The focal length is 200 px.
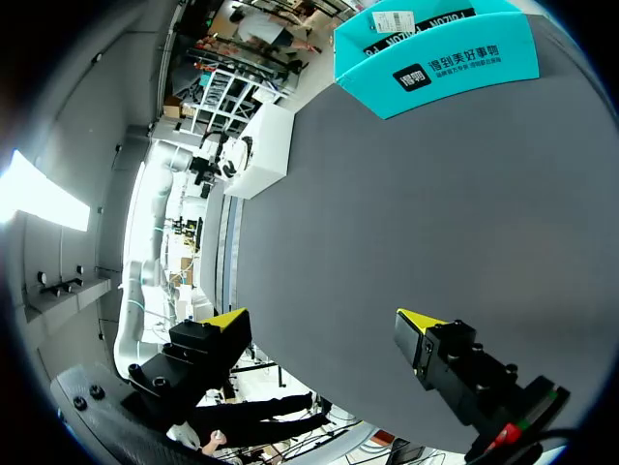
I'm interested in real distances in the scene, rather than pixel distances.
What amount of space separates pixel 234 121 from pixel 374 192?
4.99 meters

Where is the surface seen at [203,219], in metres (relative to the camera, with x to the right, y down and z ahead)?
(-2.458, -0.392, 3.647)

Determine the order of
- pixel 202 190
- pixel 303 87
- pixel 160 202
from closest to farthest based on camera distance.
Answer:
pixel 160 202
pixel 303 87
pixel 202 190

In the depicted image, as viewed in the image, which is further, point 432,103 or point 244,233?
point 244,233

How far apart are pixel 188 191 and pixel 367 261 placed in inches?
178.60

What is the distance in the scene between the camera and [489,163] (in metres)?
0.22

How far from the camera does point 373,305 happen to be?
0.37 metres

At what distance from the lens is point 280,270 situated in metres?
0.66

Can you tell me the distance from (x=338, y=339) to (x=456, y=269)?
30.2 cm

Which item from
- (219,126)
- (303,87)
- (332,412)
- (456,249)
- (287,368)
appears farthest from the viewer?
(219,126)

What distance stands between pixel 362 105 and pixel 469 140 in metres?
0.31

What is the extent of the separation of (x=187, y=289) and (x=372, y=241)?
470.4 centimetres

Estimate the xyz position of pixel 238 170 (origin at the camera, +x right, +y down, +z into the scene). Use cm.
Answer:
(-31.4, -25.0, 67.7)

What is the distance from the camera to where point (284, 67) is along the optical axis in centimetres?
261.7

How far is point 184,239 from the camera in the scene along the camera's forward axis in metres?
3.56

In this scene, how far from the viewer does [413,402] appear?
10.12 inches

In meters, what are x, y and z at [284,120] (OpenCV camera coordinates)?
(-0.152, -0.467, 0.700)

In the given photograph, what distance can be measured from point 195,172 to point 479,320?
3.285 ft

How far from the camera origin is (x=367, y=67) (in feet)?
0.81

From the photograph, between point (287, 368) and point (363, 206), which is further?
point (287, 368)

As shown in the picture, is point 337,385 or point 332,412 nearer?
point 337,385

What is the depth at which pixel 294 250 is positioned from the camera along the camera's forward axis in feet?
1.98

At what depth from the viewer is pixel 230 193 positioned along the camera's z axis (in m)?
0.86
